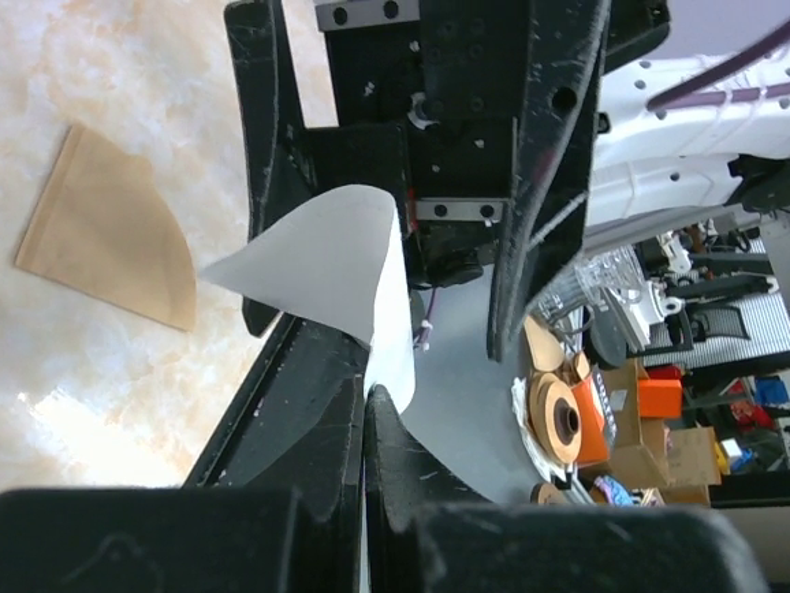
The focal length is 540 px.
> The tan paper filter at x=104, y=238 width in m?
around 0.101 metres
